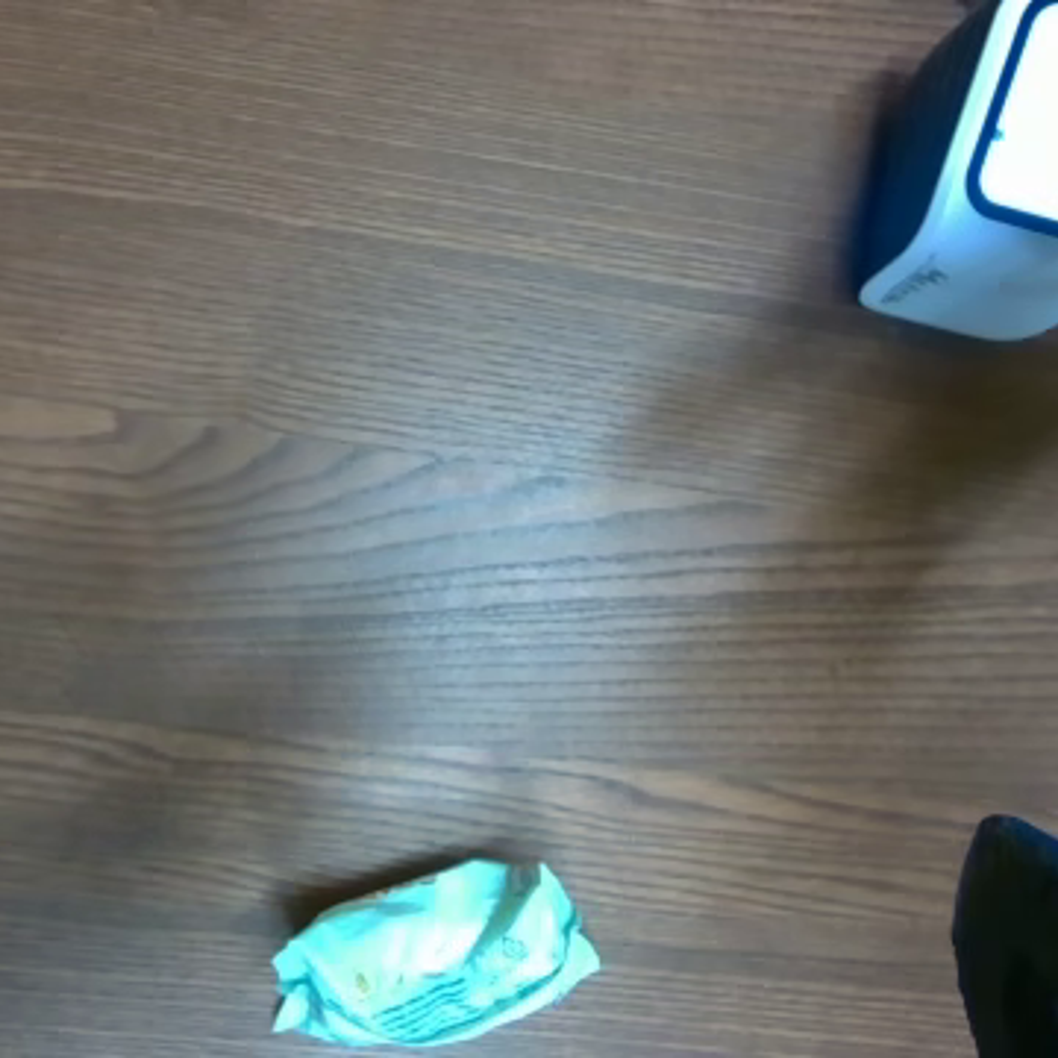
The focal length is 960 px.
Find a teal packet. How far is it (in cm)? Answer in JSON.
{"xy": [430, 959], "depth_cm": 34.8}
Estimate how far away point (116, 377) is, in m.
0.387
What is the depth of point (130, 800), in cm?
37.8
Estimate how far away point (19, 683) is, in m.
0.375
